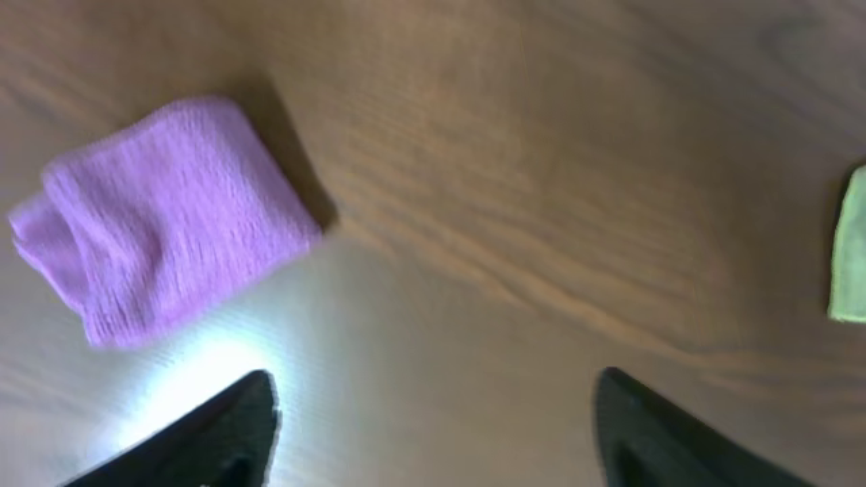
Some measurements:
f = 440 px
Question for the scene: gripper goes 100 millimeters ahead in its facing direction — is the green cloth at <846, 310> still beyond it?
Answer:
yes
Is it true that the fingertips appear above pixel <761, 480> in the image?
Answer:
yes
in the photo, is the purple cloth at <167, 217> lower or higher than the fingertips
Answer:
higher
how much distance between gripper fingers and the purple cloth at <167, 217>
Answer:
232 millimeters
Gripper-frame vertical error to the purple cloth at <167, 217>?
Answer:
down 24 millimeters
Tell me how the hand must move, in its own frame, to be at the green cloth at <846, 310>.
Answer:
right 318 millimeters, down 115 millimeters, forward 212 millimeters
